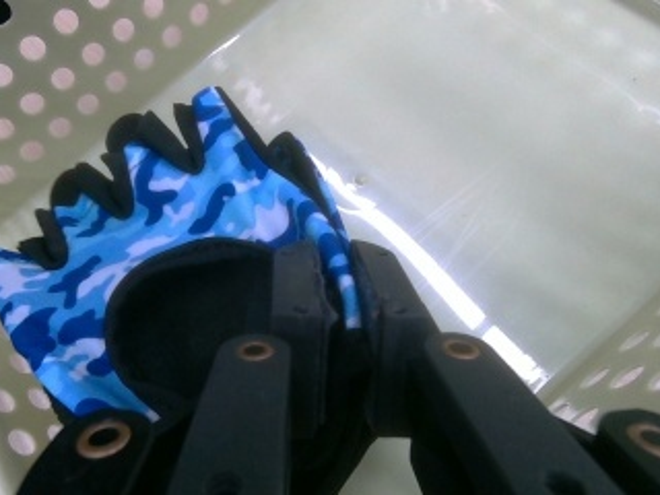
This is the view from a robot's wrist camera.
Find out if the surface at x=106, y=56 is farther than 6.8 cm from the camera Yes.
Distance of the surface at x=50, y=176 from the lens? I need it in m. 0.188 m.
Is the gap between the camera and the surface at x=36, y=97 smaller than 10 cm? No.
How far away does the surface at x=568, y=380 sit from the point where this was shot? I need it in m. That's 0.146 m.
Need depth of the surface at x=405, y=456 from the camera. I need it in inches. I'd estimate 5.7 in.
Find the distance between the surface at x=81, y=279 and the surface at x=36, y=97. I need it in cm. Roughly 11.0 cm in a straight line.
